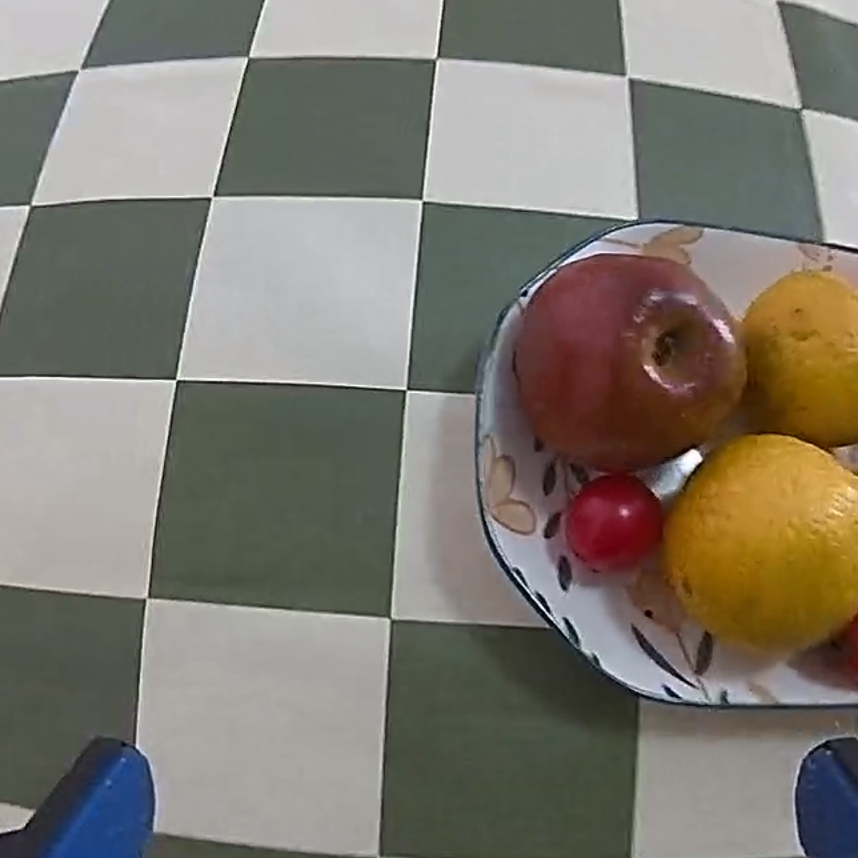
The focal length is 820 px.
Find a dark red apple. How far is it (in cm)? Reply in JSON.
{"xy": [629, 359], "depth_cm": 20.0}
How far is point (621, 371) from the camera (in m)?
0.20
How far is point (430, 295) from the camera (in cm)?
27.2
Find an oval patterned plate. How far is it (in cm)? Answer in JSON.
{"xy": [621, 624], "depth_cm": 23.5}
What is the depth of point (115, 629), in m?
0.24
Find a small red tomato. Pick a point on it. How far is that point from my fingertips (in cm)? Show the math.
Where the fingertips would meet: pixel (468, 722), depth ≈ 13.1 cm
Small red tomato: pixel (613, 521), depth ≈ 22.3 cm
Forward = object depth - fingertip depth = 22.3 - 13.1 = 9.2 cm
Right of the fingertips ≈ 4.0 cm
Down from the fingertips ≈ -3.1 cm
Total distance = √(forward² + right² + down²) = √(9.2² + 4.0² + (-3.1)²) = 10.5 cm
